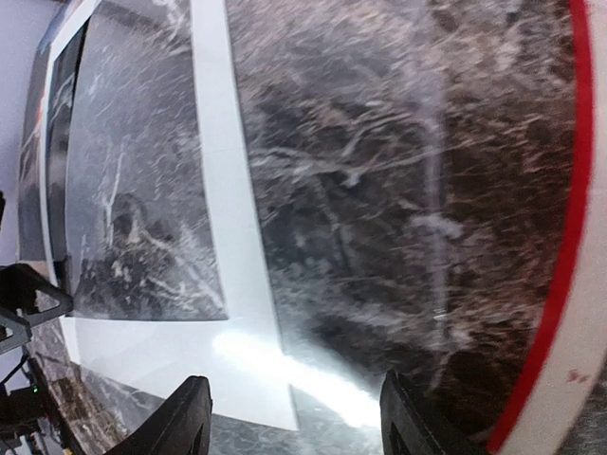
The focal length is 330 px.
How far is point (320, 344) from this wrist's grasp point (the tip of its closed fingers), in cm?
2.2

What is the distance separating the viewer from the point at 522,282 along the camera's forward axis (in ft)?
0.245

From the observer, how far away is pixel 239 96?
12.9 cm

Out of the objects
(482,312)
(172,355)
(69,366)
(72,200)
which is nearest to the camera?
(482,312)

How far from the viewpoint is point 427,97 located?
0.290 feet

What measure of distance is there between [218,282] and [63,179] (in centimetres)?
23.9

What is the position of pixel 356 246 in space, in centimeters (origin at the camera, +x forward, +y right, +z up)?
(10.3, 2.0, -0.6)

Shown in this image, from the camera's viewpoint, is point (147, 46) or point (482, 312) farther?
point (147, 46)

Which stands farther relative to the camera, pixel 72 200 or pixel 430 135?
pixel 72 200

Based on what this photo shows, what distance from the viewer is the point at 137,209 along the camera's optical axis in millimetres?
174

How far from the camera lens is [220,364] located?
14.0cm

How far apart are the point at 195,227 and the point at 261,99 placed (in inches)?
2.53

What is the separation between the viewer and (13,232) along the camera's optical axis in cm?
47.1

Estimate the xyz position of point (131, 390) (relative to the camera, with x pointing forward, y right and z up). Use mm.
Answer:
(195, -118, -117)

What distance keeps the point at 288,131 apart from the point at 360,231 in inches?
1.80

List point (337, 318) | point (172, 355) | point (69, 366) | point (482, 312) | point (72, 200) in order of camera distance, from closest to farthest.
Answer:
point (482, 312) < point (337, 318) < point (172, 355) < point (72, 200) < point (69, 366)

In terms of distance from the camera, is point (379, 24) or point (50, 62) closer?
point (379, 24)

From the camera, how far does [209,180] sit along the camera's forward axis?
0.139 m

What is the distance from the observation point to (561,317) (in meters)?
0.068

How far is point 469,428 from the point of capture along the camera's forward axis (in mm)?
81

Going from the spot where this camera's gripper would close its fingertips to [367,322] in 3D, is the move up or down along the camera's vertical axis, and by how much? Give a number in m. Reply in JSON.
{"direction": "up", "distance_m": 0.021}

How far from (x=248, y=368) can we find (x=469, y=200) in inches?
4.27

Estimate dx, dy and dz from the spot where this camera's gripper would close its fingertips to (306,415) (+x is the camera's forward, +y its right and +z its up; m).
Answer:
(0.021, 0.004, -0.023)

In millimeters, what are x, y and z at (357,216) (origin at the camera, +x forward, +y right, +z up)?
(103, 20, 4)

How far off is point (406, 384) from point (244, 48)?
0.469 ft

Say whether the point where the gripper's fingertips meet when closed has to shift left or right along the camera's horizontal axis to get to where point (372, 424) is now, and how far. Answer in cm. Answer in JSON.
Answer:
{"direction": "right", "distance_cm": 2.7}

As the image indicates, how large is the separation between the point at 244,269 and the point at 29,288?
0.274 m
